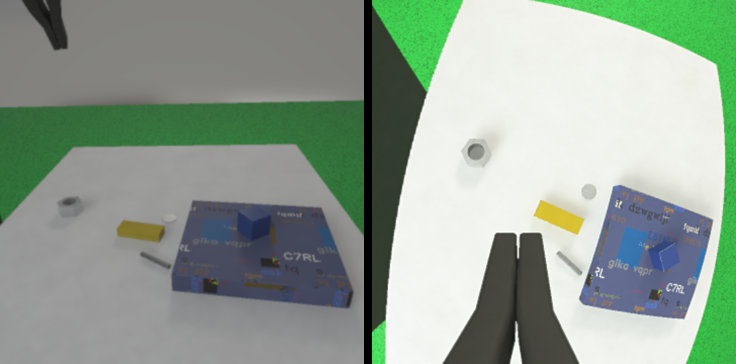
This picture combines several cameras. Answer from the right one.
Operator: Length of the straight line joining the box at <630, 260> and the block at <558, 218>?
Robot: approx 129 millimetres
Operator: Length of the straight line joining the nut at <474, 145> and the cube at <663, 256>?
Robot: approx 322 millimetres
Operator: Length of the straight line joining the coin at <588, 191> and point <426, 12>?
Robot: approx 1629 millimetres
